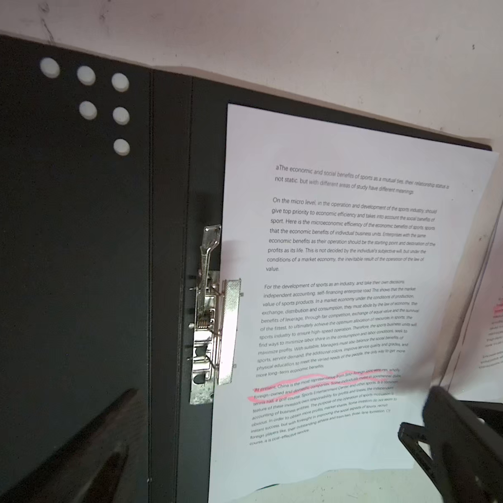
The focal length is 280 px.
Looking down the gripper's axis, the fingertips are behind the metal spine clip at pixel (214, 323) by 91 millimetres.
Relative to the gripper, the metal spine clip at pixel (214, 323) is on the left.
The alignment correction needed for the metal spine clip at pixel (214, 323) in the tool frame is 43 millimetres left and 44 millimetres down.
